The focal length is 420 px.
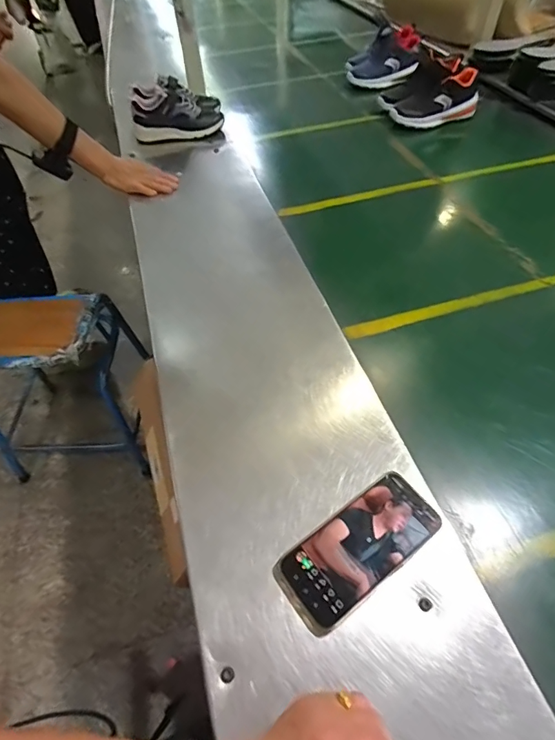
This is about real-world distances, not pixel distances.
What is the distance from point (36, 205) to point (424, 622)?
2.288 meters

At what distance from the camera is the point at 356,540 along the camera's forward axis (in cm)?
42.1

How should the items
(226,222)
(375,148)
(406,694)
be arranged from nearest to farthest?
(406,694) < (226,222) < (375,148)

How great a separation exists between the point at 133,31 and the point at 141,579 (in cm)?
243.1

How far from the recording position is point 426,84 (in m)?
0.972

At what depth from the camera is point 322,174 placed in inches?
39.20

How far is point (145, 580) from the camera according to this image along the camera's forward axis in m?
1.029

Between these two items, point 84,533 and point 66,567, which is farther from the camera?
point 84,533

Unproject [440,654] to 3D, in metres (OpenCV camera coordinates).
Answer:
(0.147, 0.257, 0.382)

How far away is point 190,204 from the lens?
801 millimetres

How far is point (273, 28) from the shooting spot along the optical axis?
2214 millimetres

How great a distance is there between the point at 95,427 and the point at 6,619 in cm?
54.9

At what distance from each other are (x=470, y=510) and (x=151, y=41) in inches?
104.58

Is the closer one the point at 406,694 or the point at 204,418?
the point at 406,694

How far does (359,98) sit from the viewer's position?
117.7 centimetres

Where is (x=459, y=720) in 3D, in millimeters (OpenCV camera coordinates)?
(152, 292, 352)

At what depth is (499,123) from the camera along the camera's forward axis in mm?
1105

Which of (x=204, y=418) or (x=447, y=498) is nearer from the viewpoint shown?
(x=447, y=498)

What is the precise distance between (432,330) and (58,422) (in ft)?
3.708

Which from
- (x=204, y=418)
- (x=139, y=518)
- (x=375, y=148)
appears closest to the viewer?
(x=204, y=418)

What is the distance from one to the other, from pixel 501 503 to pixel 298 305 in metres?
0.436

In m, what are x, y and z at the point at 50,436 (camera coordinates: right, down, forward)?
(-0.683, 0.199, 1.265)

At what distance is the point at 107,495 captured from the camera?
1183mm
